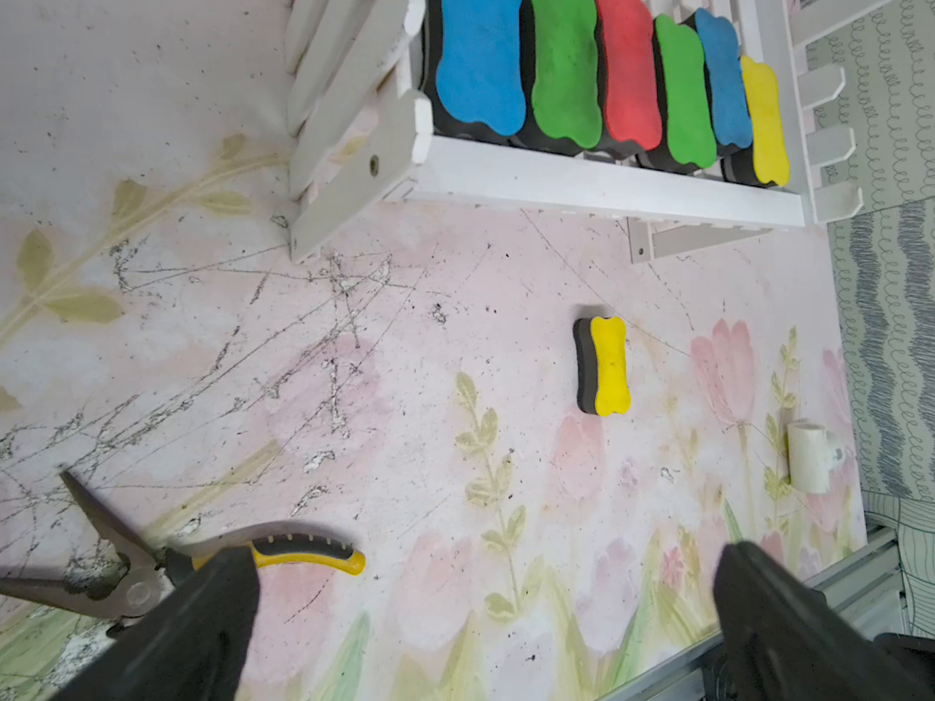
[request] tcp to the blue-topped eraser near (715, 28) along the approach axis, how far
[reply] Looks like 237 millimeters.
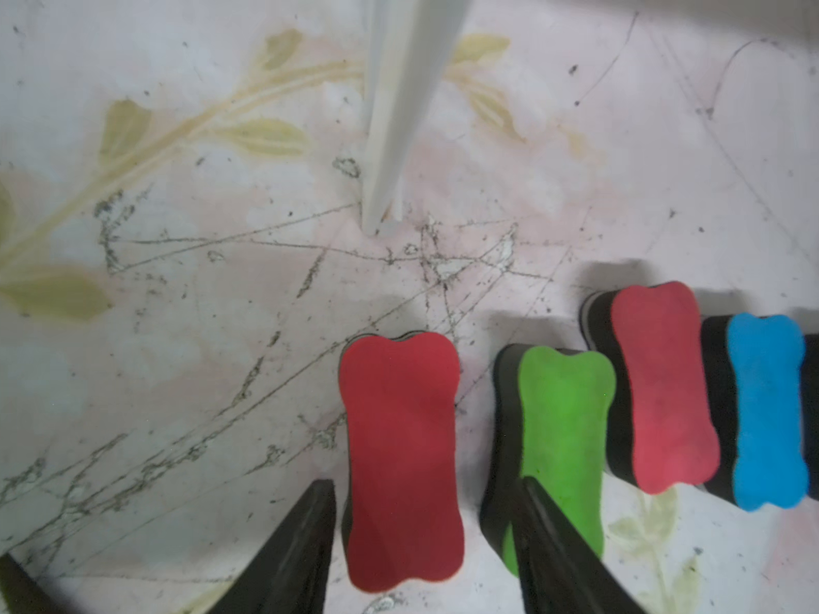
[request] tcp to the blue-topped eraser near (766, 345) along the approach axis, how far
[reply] Looks like 53 millimeters.
